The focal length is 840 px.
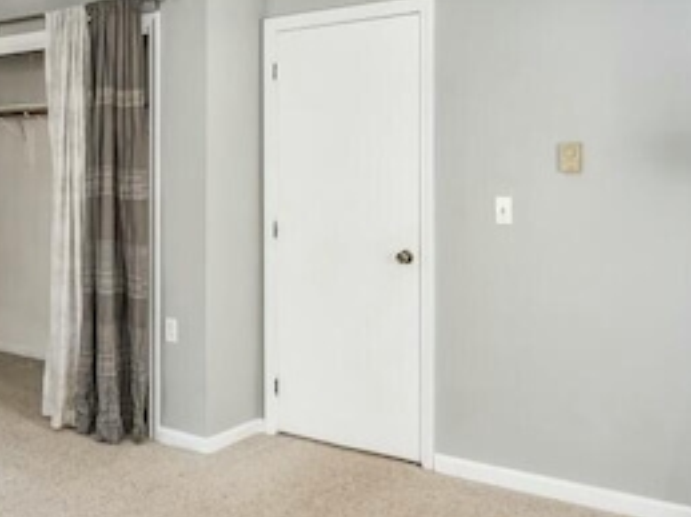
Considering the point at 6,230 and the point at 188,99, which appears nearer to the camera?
the point at 188,99

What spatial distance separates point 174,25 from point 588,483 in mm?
2672

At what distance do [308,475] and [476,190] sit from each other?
140 cm

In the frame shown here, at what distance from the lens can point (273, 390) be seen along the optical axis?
4172mm

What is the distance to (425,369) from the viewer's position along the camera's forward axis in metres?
3.77

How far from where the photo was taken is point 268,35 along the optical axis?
405 cm

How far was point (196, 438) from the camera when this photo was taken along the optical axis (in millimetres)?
3902

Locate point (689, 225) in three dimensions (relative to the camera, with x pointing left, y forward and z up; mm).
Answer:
(-1222, 3227, 125)

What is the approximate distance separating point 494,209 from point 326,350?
105 cm

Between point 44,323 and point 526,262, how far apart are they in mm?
3561

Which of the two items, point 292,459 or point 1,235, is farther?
point 1,235

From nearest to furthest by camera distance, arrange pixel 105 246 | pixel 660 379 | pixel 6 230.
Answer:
1. pixel 660 379
2. pixel 105 246
3. pixel 6 230

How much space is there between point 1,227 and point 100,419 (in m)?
2.60

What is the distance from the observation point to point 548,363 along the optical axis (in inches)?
138

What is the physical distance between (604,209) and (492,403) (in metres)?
0.92

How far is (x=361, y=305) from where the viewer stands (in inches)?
154

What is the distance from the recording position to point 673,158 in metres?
3.24

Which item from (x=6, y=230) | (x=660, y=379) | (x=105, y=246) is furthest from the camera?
(x=6, y=230)

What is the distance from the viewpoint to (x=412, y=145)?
374 cm

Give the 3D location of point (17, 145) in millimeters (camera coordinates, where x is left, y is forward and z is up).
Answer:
(2359, 5762, 813)

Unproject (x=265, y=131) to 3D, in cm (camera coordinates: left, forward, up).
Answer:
(41, 410, 62)

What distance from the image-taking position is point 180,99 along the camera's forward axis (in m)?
3.89
